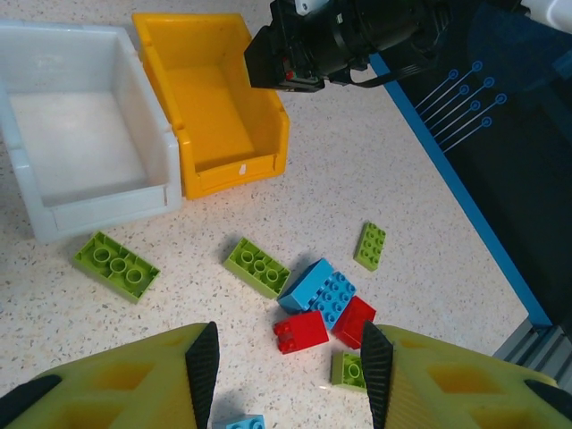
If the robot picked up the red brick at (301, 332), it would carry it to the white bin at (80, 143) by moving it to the left in the frame.
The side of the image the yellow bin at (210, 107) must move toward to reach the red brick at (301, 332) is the right.
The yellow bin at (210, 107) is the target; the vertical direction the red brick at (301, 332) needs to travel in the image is up.
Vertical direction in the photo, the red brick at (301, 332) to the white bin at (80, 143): up.
